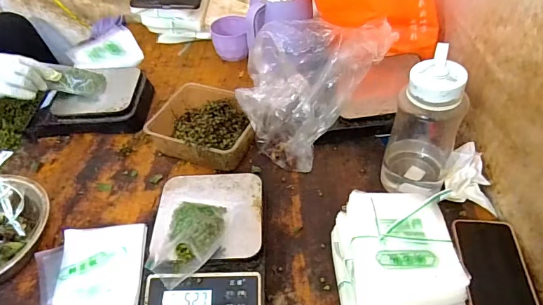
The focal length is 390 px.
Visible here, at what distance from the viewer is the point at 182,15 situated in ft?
3.026

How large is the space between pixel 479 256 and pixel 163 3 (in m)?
0.826

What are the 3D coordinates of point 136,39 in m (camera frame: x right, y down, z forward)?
(-0.330, -0.276, 0.978)

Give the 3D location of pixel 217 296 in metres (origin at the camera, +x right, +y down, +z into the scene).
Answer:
(-0.067, 0.178, 0.482)

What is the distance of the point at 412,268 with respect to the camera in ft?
1.423

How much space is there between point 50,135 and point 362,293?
63.7cm

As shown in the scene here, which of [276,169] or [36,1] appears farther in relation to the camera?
[36,1]

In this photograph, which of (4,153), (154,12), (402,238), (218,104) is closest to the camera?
(402,238)

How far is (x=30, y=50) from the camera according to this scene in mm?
1044

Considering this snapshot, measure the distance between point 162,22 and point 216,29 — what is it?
135 millimetres

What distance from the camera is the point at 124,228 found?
0.587m

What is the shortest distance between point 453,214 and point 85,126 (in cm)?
66.2

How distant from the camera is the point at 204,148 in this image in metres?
0.613

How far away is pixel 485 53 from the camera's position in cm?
60.0

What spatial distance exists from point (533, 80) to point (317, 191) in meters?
0.320

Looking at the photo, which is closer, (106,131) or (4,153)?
(4,153)

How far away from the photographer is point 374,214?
19.19 inches

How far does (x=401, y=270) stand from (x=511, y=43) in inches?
13.54

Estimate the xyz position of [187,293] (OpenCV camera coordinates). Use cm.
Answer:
(-10.5, 17.6, 48.8)

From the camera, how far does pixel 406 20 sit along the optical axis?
703mm

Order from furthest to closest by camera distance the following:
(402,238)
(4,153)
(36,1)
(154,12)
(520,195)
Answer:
(36,1), (154,12), (4,153), (520,195), (402,238)

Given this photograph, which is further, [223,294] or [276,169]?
[276,169]

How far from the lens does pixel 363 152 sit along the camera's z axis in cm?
67.5
